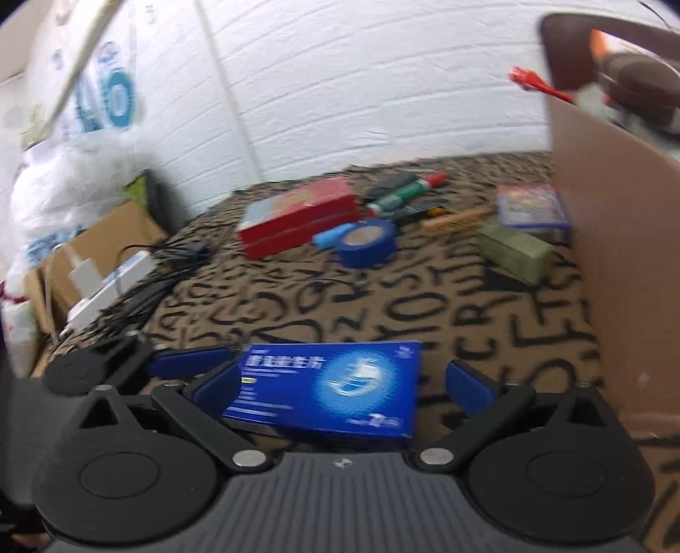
Is the separation between the point at (x=565, y=183) and the camera under 15 centimeters? Reply YES or NO.
NO
How far off is the point at (x=434, y=178) from whoever took this picture? Report lengths in cm.
That's 36.5 centimeters.
From this vantage point, how far off is the point at (x=573, y=120)? Report lengths in cm.
13.0 centimeters, roughly.
Next, the distance between the point at (x=178, y=188) and the point at (x=573, y=120). Report lengths in cm.
It comes to 93.6 centimeters.
At what distance from the camera does the point at (x=178, y=188) appear? Report lengths in cm.
That's 80.1 centimeters.
